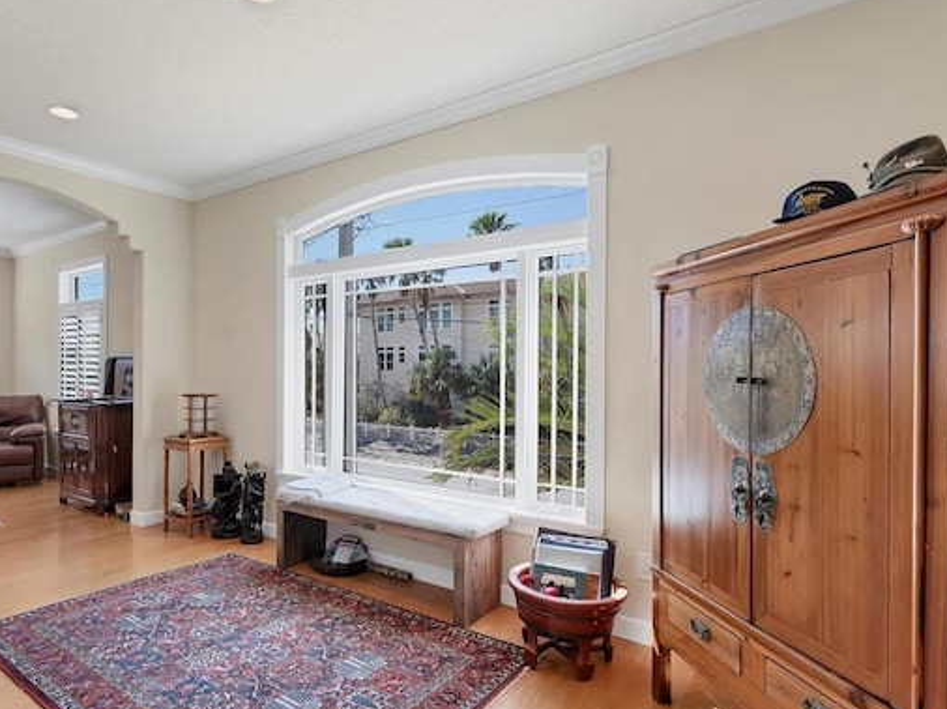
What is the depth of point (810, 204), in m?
1.700
